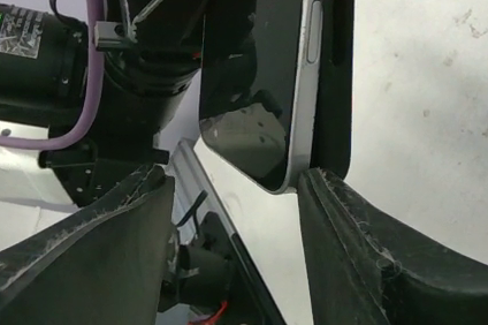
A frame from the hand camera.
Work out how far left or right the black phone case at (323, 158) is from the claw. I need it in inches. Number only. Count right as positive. +1
